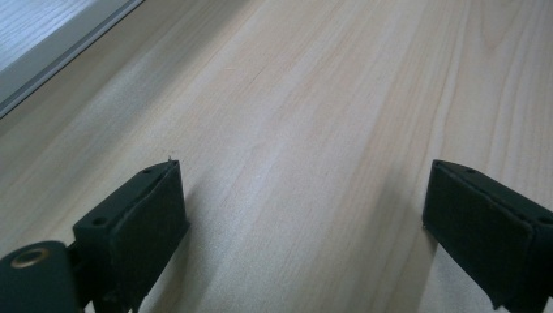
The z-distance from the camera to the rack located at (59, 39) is 16 cm.
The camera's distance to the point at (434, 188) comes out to 9 cm.
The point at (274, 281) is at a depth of 11 cm.
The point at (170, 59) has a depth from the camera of 16 cm.
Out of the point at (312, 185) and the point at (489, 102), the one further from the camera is the point at (489, 102).
